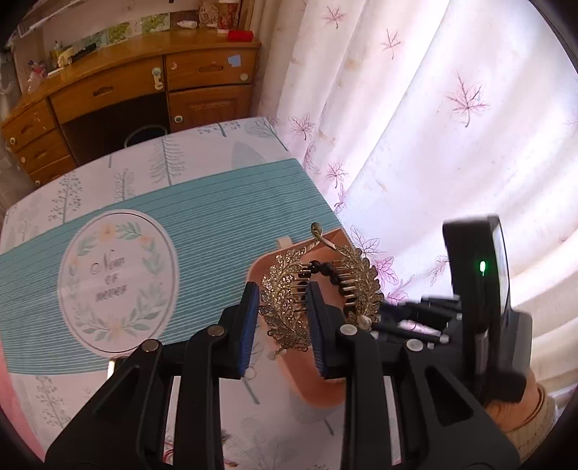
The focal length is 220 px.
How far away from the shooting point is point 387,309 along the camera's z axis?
190mm

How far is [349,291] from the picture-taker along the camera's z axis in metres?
0.143

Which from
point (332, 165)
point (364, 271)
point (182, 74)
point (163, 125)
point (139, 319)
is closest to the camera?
point (364, 271)

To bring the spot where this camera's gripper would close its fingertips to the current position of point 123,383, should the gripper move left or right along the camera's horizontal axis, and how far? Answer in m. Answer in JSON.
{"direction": "left", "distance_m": 0.051}

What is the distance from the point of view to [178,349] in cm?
6.8

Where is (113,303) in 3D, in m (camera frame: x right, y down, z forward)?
(-0.211, 0.095, 0.204)

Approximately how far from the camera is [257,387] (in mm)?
199

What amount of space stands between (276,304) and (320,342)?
6.4cm

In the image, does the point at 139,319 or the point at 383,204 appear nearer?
the point at 139,319

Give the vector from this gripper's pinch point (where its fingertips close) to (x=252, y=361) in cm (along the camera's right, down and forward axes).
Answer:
(-3.4, 11.5, 8.3)

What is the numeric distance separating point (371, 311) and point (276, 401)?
0.163 m

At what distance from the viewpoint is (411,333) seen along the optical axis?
0.133m

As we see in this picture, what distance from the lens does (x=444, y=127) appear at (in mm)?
217

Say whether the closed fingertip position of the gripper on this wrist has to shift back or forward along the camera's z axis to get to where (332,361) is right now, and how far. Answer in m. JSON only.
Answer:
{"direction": "back", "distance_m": 0.065}

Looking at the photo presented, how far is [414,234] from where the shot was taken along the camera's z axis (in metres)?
0.361

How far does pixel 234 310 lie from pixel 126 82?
0.874 m

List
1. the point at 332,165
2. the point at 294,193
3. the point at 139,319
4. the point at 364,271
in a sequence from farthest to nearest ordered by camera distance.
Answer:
the point at 332,165
the point at 294,193
the point at 139,319
the point at 364,271

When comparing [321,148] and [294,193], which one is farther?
[321,148]

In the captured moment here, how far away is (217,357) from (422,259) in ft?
1.375

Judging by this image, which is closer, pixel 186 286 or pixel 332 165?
pixel 186 286

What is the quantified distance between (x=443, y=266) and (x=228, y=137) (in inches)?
17.14

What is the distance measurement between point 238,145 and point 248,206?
0.137m

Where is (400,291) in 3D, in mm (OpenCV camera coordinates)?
(228, 124, 378)

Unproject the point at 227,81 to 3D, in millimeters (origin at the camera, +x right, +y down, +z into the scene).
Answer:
(-214, -561, 698)

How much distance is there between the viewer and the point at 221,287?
0.822 feet

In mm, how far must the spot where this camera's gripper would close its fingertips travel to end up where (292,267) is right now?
21

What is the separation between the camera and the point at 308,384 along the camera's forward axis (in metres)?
0.195
